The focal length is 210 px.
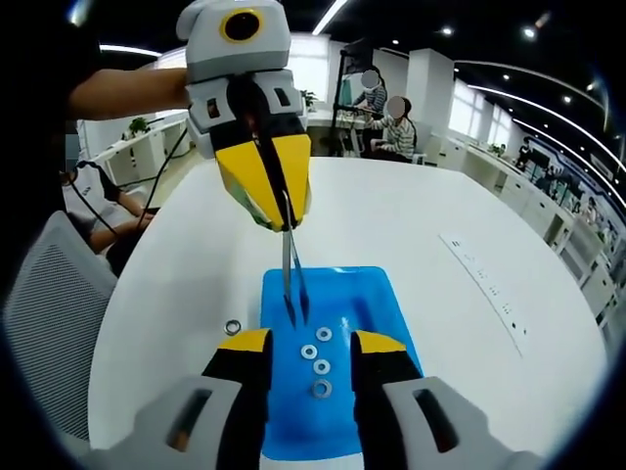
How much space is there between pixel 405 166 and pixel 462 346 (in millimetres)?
685

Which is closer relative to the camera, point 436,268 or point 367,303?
point 367,303

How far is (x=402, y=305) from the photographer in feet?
0.761

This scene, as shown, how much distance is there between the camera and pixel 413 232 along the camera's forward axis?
0.360m

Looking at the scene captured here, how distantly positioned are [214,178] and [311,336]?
1.594ft

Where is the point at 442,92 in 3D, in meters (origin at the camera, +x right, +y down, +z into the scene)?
(2.562, -2.936, 2.754)

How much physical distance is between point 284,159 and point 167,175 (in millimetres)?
3387

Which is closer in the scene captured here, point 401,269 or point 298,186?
point 298,186

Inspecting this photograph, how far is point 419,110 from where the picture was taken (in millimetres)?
2961

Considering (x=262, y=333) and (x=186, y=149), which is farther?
(x=186, y=149)

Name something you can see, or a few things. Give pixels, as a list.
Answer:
- grey mesh chair [45, 323]

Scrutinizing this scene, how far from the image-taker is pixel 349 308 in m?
0.224

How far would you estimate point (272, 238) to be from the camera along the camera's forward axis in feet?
1.043

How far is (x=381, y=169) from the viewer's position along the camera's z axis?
63.4 centimetres

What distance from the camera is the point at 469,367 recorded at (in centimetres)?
15.5

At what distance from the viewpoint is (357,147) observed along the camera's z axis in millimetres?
2159

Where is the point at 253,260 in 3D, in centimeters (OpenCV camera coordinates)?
(-8.4, 3.0, 27.8)

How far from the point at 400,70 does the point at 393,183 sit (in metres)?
4.447
